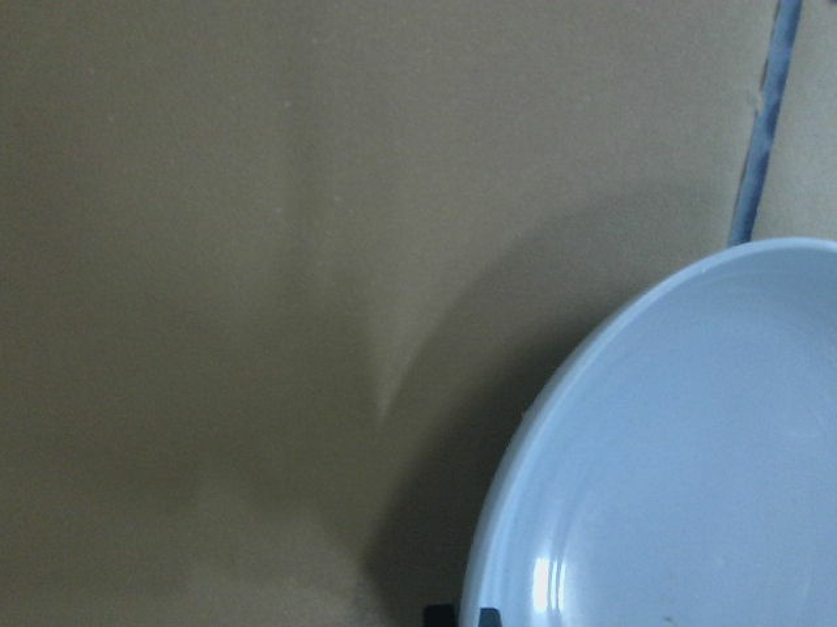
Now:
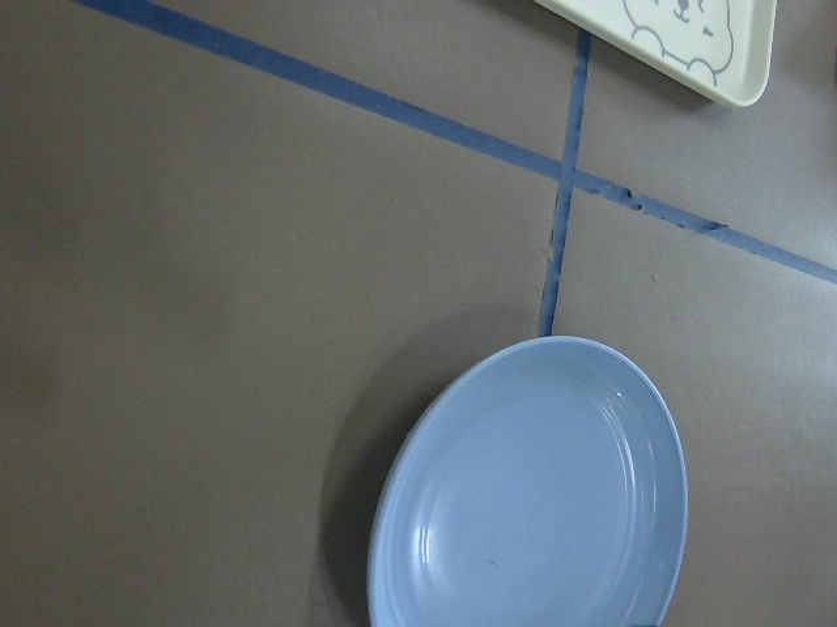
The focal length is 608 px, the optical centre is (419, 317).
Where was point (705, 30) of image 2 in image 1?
out of view
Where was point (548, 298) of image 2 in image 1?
[750, 179]
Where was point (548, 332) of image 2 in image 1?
[747, 234]
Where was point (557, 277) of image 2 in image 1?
[768, 145]
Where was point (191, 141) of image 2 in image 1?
out of view
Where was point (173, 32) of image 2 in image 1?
out of view
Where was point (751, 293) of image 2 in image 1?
out of view
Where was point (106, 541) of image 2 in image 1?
out of view
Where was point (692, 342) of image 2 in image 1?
out of view
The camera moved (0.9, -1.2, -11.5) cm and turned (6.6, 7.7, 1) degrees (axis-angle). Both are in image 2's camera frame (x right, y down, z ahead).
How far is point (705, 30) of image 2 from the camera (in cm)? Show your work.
In image 1: out of view, so can't triangulate
Depth ≈ 36.9 cm
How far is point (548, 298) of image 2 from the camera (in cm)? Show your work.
In image 1: (750, 179)
Lens distortion: small
Without the rotation = (750, 179) rotated by (-6.6, -7.7, -1) degrees = (644, 253)
Shift in x = 644 − 548 = 96 px
Pixels from centre = 644 − 419 = 225 px
Depth = (focal length × move right − pixels from centre × move ahead) / shift = (608 × 0.9 − 225 × (-11.5)) / 96 = (547.2 − (-2587.5)) / 96 = 3134.7 / 96 = 32.7 cm
